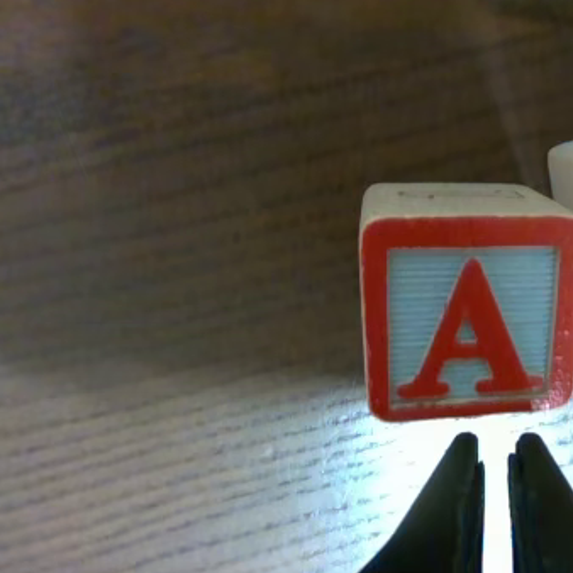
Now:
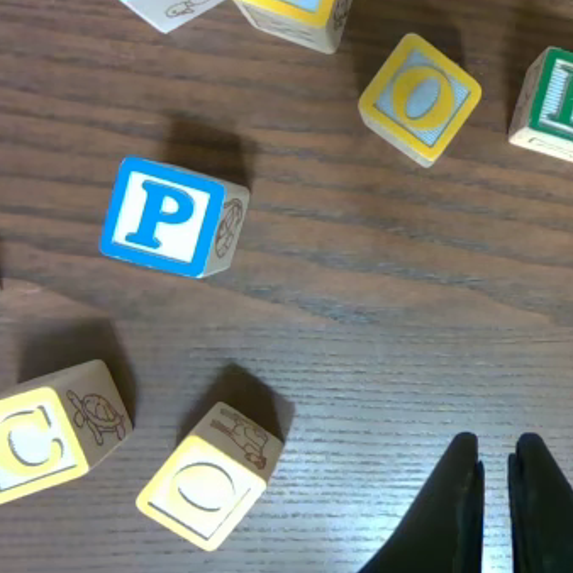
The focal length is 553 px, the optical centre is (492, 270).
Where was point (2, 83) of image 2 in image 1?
out of view
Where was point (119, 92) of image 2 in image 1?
out of view
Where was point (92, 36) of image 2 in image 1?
out of view
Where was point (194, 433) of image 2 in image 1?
out of view
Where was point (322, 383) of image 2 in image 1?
out of view
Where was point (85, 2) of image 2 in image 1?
out of view
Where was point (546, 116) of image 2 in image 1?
out of view
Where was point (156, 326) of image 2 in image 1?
out of view
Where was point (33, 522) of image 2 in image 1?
out of view
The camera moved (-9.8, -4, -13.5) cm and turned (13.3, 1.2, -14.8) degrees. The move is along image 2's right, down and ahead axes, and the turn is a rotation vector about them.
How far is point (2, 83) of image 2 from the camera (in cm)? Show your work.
Match in image 1: out of view, so can't triangulate
Estimated depth ≈ 17.8 cm
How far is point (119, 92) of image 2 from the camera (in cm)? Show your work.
Match in image 1: out of view, so can't triangulate
Estimated depth ≈ 18.4 cm
